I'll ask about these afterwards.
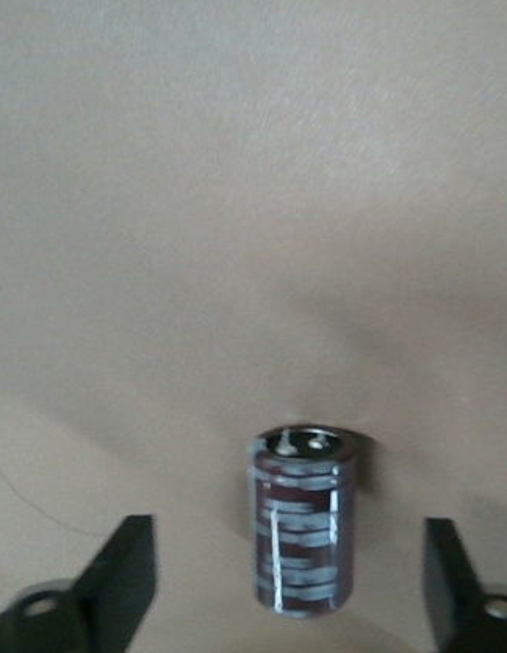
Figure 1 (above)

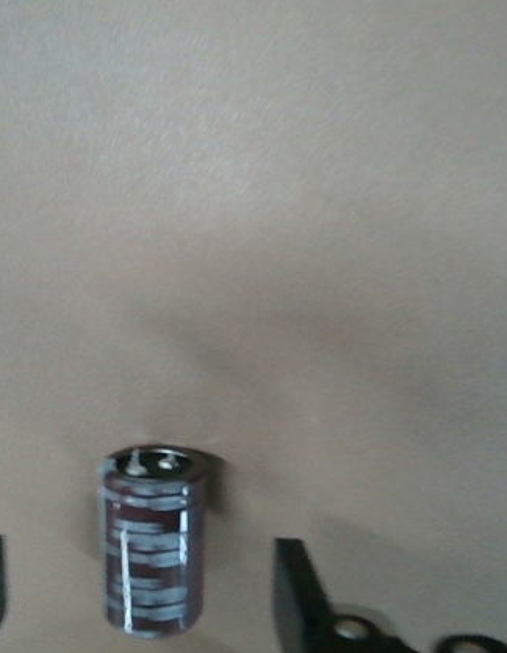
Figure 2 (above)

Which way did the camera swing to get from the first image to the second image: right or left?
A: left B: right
B: right
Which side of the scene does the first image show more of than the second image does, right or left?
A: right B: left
B: left
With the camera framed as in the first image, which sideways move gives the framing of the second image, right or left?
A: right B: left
A: right
